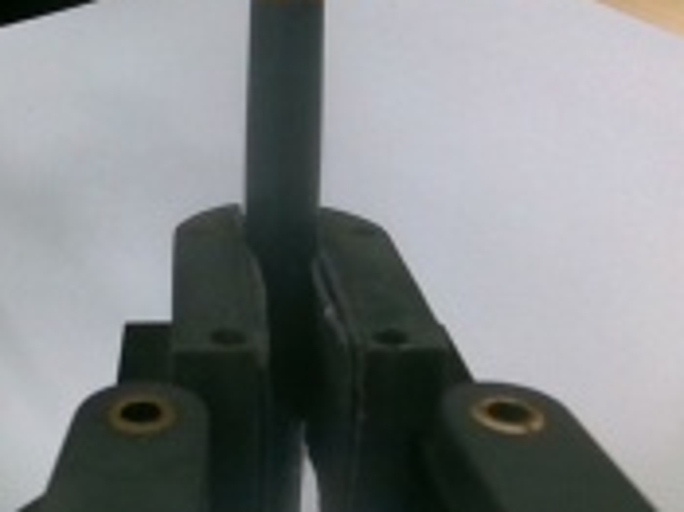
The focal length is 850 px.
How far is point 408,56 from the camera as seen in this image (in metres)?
0.475

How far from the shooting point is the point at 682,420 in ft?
0.917

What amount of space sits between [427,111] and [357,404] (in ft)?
1.210

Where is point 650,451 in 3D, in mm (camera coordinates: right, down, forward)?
(89, 57, 270)

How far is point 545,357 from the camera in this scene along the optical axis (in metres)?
0.299

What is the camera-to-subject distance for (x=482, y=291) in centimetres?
32.6

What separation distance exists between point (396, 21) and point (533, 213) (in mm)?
198

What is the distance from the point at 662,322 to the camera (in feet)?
1.026

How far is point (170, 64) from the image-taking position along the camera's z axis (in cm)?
47.7

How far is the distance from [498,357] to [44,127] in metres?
0.263

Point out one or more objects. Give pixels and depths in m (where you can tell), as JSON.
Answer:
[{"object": "white table", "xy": [545, 150], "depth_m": 0.398}, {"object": "upright black-and-gold brush handle", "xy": [283, 52]}]

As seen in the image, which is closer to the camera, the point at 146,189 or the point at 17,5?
the point at 146,189

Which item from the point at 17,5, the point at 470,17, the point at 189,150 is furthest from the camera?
the point at 17,5

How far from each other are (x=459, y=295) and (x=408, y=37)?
0.720ft

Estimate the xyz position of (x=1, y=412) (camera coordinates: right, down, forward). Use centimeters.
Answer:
(-11.6, 5.4, 27.7)

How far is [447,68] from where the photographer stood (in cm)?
46.3

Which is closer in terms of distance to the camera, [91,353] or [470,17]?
[91,353]

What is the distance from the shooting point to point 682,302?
1.053 feet
